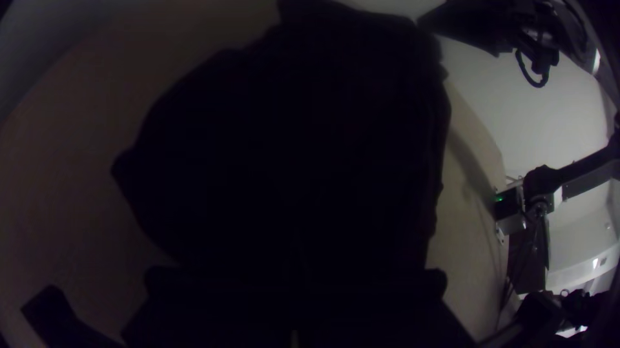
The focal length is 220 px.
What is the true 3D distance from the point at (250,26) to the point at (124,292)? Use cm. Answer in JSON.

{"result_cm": 27}

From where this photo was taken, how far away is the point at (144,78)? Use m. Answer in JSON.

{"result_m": 0.14}

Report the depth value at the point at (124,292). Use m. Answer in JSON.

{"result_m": 0.09}

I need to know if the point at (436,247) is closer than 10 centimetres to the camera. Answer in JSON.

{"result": false}

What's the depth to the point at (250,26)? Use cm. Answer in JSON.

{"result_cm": 21}

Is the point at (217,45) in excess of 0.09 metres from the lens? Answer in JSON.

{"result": true}

